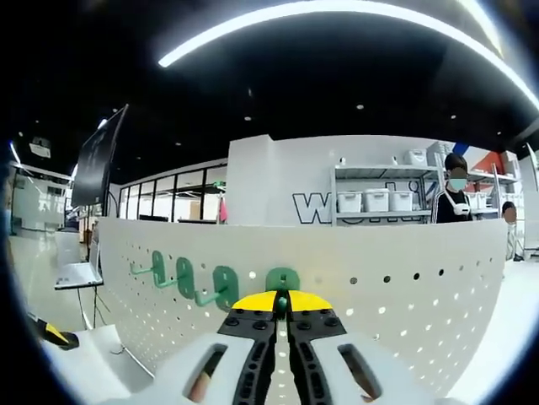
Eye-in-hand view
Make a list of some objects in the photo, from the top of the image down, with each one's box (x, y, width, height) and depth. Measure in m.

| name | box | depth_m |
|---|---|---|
| white storage bin | [403, 149, 25, 17] | 1.760 |
| metal shelving unit | [330, 165, 110, 61] | 1.860 |
| white storage bin | [364, 189, 25, 23] | 1.812 |
| white storage bin | [389, 191, 25, 21] | 1.722 |
| white storage bin | [338, 192, 24, 21] | 1.910 |

